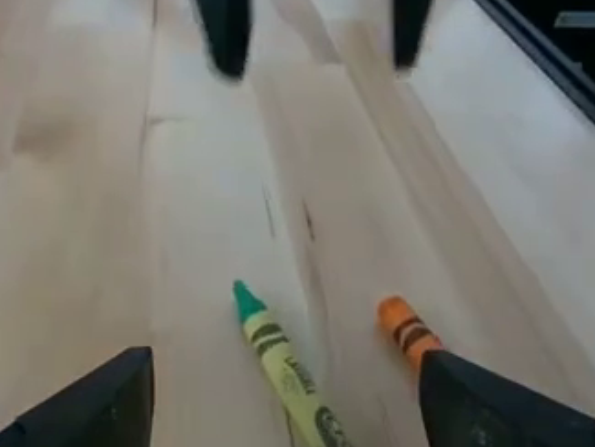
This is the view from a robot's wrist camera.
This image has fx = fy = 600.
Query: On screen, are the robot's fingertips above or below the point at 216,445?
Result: Above
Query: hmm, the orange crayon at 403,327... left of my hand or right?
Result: right
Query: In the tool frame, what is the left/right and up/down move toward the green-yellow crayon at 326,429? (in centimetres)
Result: 1.0 right and 2.2 down
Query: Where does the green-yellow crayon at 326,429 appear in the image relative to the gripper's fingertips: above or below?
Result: Below
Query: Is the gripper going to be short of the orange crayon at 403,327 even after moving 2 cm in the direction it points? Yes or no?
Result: Yes
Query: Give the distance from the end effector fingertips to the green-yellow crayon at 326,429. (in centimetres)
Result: 2.7
